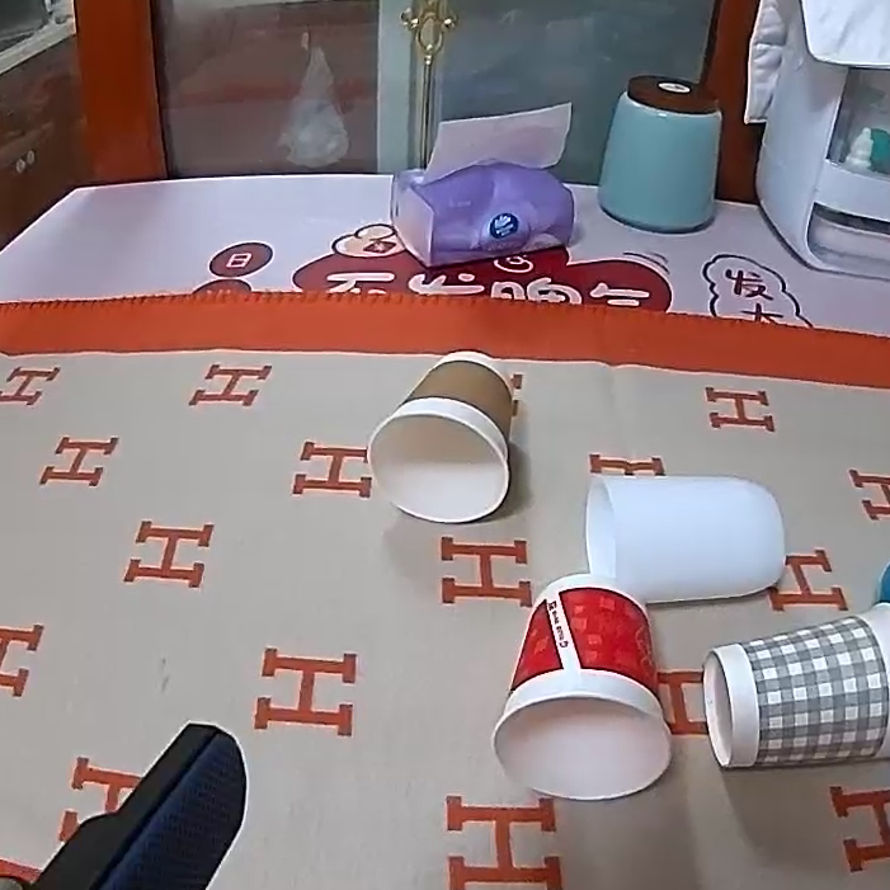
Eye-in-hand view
The brown paper cup located at [442, 451] is at a depth of 0.407 m.
The red paper cup located at [569, 681] measures 0.059 m across.
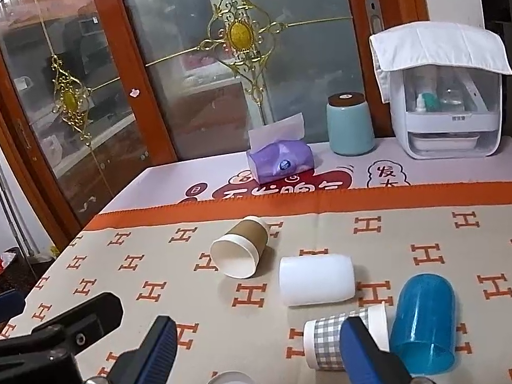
The purple tissue pack is at a depth of 0.690 m.
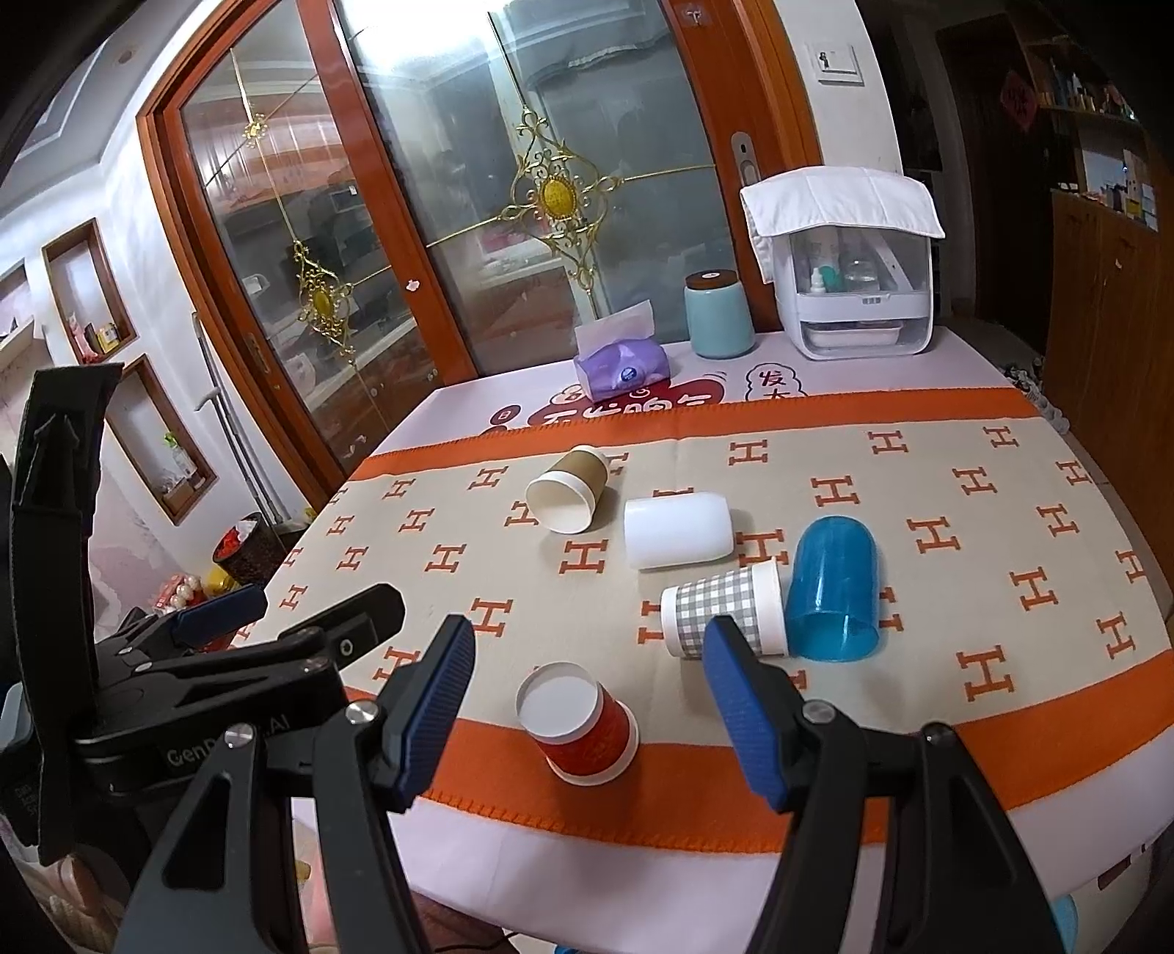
The brown paper cup located at [564, 494] is at a depth of 0.460 m.
